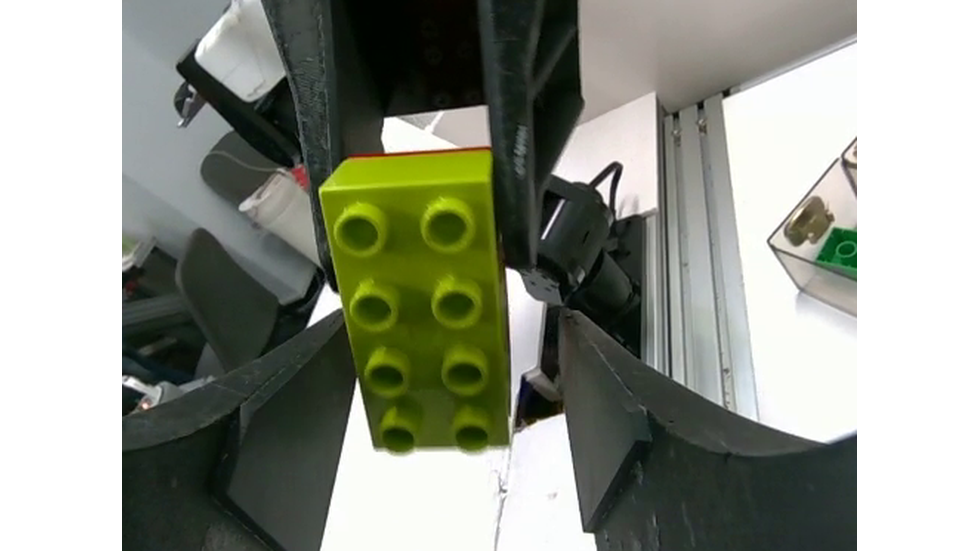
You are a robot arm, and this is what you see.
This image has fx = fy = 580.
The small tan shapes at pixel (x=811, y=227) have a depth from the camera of 41.8 centimeters.
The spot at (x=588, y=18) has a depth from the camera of 63.0 centimeters.
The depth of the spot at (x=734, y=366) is 44.3 centimeters.
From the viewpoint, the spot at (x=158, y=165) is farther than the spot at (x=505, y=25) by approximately 213.5 centimeters.
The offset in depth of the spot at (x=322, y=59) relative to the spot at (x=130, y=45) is -195.6 centimeters.
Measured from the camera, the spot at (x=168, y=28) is 209.4 centimeters away.
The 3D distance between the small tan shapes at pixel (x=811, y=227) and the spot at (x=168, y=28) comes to 238.0 centimeters.
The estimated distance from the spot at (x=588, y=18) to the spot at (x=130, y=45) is 213.1 centimeters.
